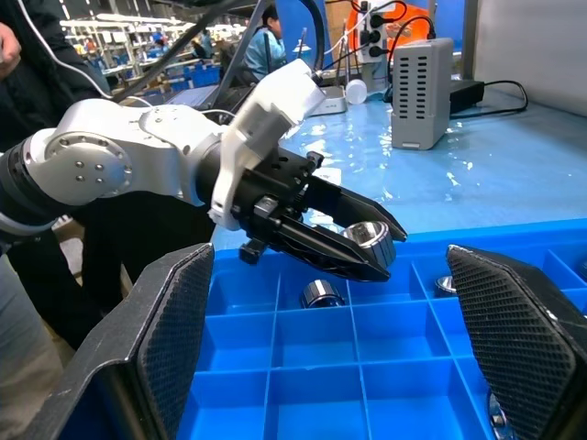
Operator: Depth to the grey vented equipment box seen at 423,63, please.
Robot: The grey vented equipment box seen at 423,63 sits about 57.3 centimeters away.
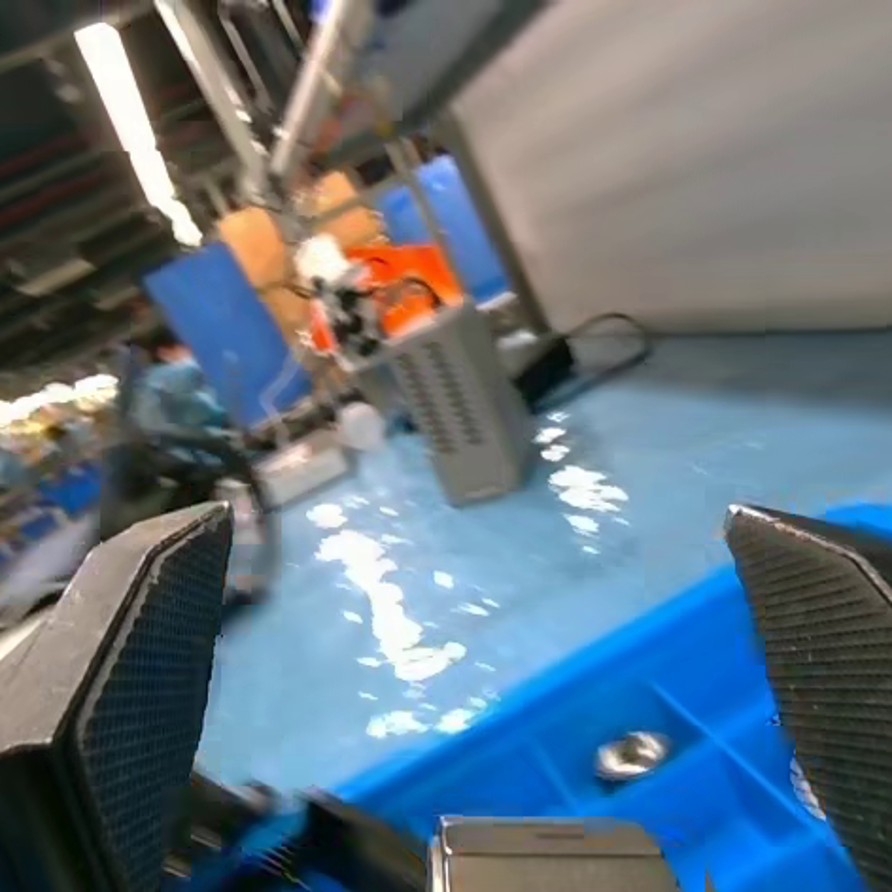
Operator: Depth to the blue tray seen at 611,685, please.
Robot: The blue tray seen at 611,685 sits about 30.2 centimeters away.
